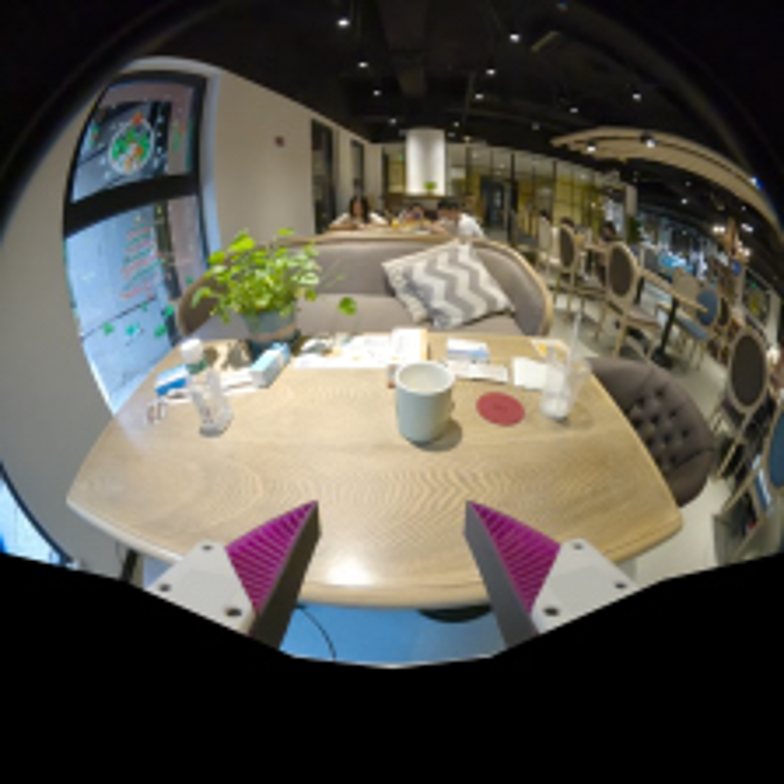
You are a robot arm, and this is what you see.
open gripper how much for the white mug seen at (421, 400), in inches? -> 2.9 inches
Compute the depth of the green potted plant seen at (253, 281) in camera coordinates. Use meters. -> 0.585 meters
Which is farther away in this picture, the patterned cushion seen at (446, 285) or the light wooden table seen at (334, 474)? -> the patterned cushion
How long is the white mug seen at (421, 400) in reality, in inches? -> 4.9 inches
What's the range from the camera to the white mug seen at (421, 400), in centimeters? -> 41.7 centimeters
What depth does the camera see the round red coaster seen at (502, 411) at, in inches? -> 20.5 inches
